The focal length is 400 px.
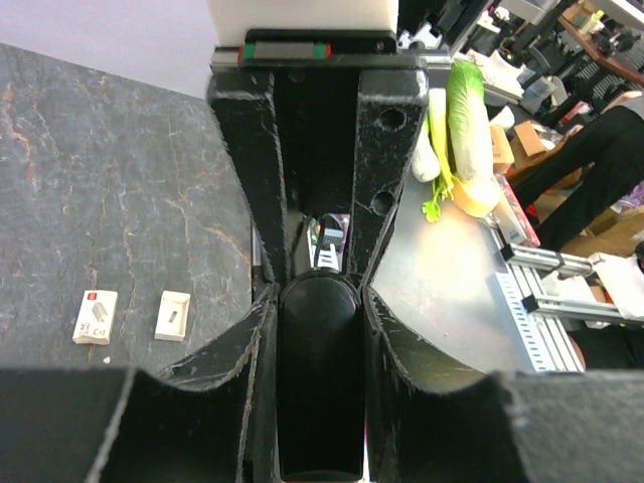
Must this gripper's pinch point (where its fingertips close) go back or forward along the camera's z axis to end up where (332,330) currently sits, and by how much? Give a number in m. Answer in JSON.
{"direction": "back", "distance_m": 0.029}

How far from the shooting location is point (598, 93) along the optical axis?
331.6 centimetres

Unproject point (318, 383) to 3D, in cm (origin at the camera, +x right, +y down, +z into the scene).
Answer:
(-0.3, 4.2, 11.6)

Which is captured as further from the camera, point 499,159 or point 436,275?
point 499,159

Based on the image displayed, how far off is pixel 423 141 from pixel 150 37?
1.751ft

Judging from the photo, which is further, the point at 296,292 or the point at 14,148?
the point at 14,148

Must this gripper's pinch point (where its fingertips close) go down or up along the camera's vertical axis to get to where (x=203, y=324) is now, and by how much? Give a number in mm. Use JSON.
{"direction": "down", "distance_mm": 76}

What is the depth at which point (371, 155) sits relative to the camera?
5.26 inches

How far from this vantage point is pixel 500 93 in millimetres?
1292

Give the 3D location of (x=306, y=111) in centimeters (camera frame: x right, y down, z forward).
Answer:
(-0.8, -4.6, 13.9)

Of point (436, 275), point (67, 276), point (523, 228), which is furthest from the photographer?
point (523, 228)

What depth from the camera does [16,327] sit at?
1.242ft

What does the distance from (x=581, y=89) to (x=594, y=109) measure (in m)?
0.221

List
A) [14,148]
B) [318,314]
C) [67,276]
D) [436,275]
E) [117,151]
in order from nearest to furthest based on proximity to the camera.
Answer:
[318,314] < [67,276] < [14,148] < [117,151] < [436,275]

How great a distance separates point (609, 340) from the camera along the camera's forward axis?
825mm

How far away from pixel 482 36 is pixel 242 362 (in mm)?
1519

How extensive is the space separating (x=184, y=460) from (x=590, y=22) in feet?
13.435

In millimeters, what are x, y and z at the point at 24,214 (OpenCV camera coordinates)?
(-345, -32, 443)

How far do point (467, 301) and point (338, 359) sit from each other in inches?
23.74

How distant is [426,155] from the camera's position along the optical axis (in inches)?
31.30

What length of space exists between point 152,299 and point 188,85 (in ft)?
1.378

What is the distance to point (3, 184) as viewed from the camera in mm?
453

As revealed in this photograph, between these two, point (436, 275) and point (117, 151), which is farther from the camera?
point (436, 275)

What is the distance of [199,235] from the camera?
20.66 inches

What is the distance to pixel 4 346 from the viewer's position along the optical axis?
0.366 m

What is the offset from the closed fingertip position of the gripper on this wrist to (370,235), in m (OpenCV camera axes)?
(0.018, -0.022, 0.003)

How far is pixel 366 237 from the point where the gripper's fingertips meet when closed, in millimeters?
27
